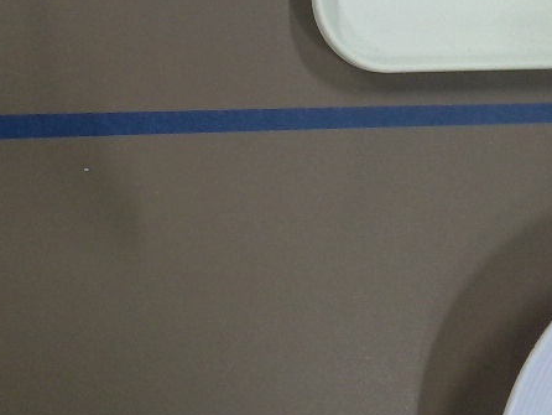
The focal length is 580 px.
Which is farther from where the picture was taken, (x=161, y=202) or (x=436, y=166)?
(x=436, y=166)

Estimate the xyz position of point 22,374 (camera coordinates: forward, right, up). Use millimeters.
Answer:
(240, -108, -71)

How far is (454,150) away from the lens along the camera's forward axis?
0.938 feet

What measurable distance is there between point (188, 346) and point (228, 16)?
0.487ft

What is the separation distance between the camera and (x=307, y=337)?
0.271m

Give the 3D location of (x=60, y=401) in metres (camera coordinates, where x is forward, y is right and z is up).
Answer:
(0.244, -0.093, -0.084)

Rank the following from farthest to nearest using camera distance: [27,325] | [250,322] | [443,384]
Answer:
[443,384] → [250,322] → [27,325]

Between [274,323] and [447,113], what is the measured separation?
5.15 inches

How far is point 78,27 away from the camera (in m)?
0.239

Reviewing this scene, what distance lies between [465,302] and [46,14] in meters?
0.235

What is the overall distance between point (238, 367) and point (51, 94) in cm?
14.6

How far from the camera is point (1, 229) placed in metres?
0.235

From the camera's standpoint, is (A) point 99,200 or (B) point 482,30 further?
(B) point 482,30

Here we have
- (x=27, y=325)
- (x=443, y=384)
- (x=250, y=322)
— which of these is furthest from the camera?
(x=443, y=384)

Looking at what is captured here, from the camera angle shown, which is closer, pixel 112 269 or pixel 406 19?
pixel 112 269

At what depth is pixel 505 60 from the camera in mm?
281

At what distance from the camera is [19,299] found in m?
0.238

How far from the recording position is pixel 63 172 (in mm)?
241

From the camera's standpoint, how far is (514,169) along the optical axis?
0.965 feet

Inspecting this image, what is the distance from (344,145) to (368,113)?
19 mm

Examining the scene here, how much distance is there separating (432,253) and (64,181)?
0.175 m

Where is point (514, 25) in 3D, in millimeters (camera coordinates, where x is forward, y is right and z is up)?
(287, 116, 89)

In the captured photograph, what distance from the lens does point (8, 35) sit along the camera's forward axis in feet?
0.763
